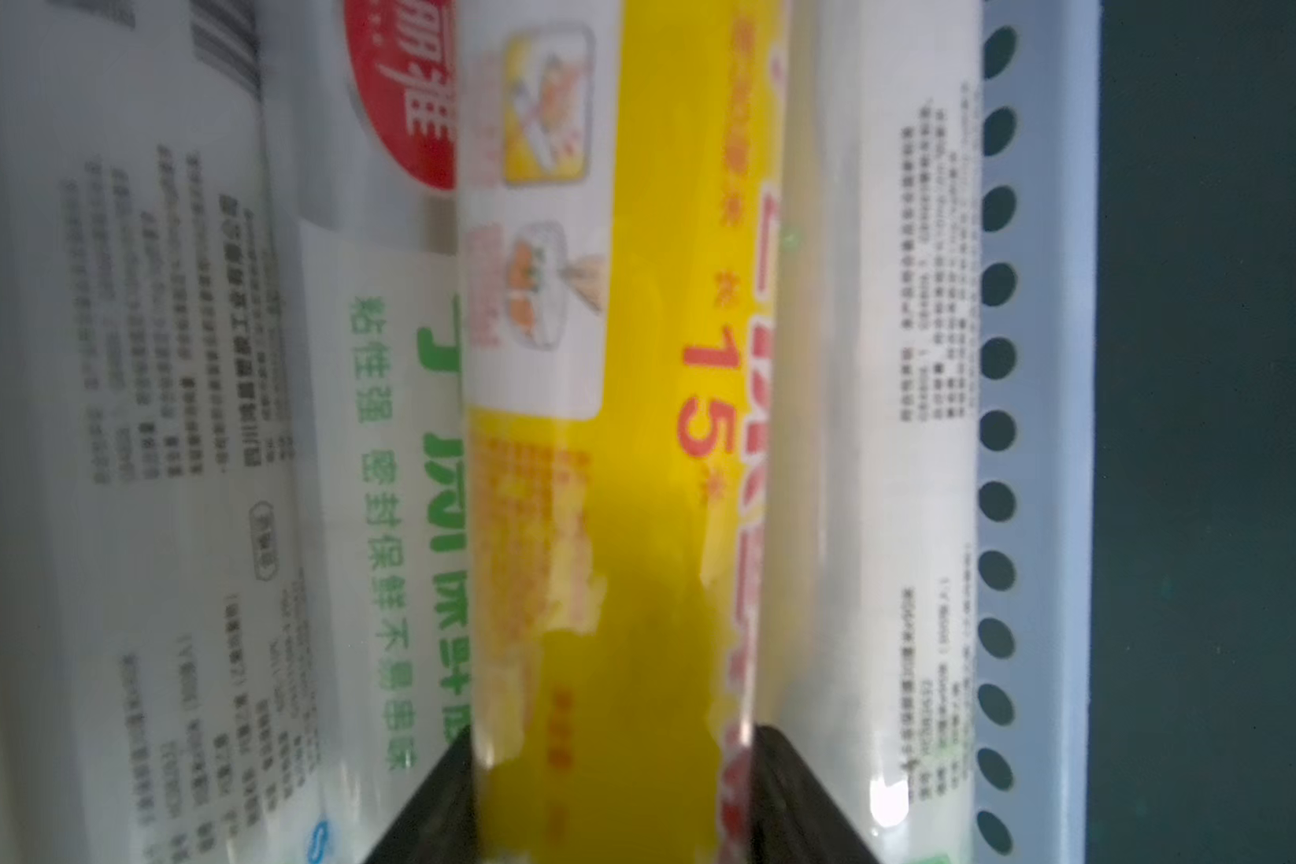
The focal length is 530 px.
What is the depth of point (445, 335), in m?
0.096
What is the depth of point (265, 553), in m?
0.097
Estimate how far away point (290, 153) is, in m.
0.090
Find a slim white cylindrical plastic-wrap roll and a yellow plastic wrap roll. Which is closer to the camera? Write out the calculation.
Slim white cylindrical plastic-wrap roll: at (89, 103), depth ≈ 8.0 cm
Yellow plastic wrap roll: at (619, 103), depth ≈ 5.6 cm
Compare the depths: 5.6 < 8.0
Closer: yellow plastic wrap roll
